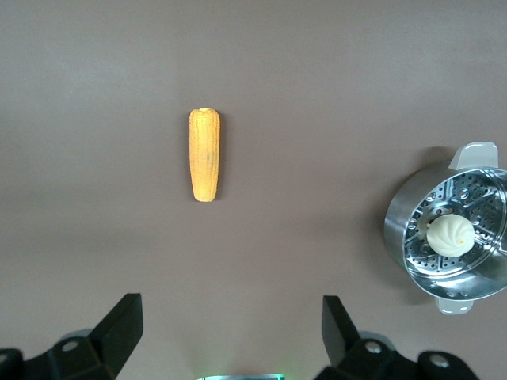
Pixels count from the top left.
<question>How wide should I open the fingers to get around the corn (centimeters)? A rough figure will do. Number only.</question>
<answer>5</answer>
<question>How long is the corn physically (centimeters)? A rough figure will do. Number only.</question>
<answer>16</answer>
